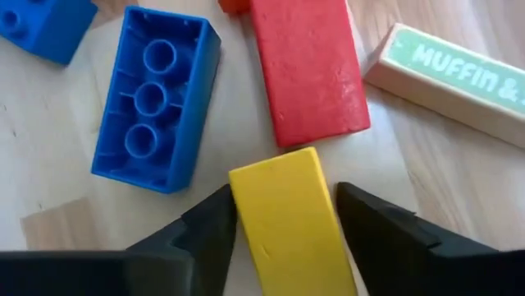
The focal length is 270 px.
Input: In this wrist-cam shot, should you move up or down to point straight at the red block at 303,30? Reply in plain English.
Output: Up, toward the red block at 303,30.
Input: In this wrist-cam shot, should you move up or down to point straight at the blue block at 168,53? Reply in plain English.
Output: Up, toward the blue block at 168,53.
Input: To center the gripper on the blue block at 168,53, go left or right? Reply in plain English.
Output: Left, that's it.
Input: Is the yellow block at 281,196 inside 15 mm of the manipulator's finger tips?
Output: no
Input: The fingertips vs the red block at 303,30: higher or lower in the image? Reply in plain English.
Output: The fingertips are lower in the image.
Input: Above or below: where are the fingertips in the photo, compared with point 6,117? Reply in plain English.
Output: The fingertips appear below point 6,117 in the photo.
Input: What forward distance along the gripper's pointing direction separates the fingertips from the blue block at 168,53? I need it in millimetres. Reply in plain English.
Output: 9 mm forward.
